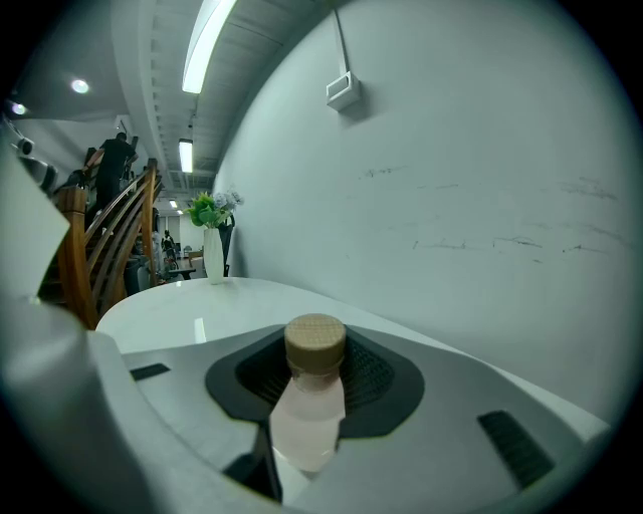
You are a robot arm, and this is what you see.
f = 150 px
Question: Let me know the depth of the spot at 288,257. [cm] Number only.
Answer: 59

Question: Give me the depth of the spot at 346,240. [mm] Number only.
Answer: 375

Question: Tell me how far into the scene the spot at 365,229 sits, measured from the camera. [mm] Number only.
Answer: 333

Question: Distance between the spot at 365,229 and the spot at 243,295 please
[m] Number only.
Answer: 0.40

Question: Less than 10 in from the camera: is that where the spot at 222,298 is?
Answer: Nope.

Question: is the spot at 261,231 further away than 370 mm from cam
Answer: Yep.

